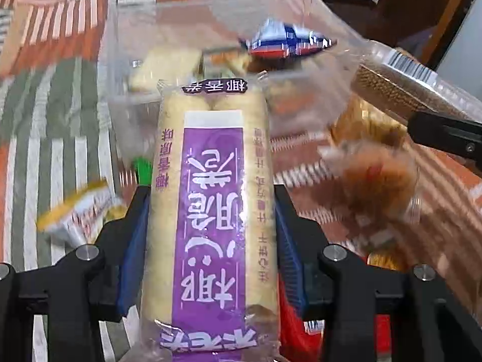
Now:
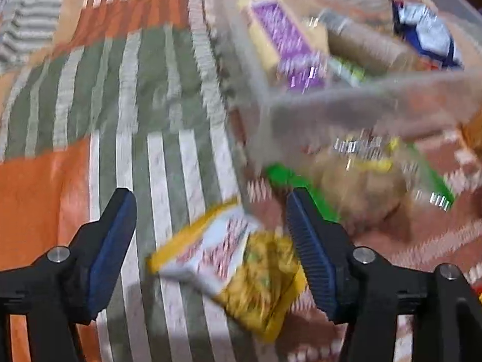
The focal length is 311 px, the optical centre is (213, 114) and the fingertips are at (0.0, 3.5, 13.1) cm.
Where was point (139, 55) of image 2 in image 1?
[52, 80]
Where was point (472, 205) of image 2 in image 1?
[333, 192]
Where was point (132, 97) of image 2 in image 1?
[43, 111]
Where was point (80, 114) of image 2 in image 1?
[6, 125]
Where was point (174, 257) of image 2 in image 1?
[54, 220]
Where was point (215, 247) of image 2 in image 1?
[82, 213]
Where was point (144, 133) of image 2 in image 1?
[50, 138]
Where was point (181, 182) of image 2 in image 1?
[73, 172]
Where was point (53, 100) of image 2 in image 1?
out of view
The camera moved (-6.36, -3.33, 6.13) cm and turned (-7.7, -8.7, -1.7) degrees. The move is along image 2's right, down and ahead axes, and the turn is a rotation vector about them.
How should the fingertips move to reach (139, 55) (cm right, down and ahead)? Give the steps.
In image 1: (52, 80)
Lens distortion: too large to triangulate
Depth by eye ≈ 26.7 cm
Right of the camera ≈ -6.6 cm
Down from the camera ≈ -5.3 cm
From the fingertips = (right, down, depth) - fingertips = (-6.6, -5.3, 26.7) - (0.0, 3.5, 13.1) = (-6.6, -8.8, 13.6) cm
Between the fingers? no
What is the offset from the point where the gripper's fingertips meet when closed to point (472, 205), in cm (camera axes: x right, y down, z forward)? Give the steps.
In image 1: (333, 192)
Lens distortion: too large to triangulate
Depth by eye ≈ 16.7 cm
Right of the camera ≈ 19.7 cm
Down from the camera ≈ 6.9 cm
From the fingertips = (right, down, depth) - fingertips = (19.7, 6.9, 16.7) - (0.0, 3.5, 13.1) = (19.7, 3.4, 3.6) cm
Between the fingers? no
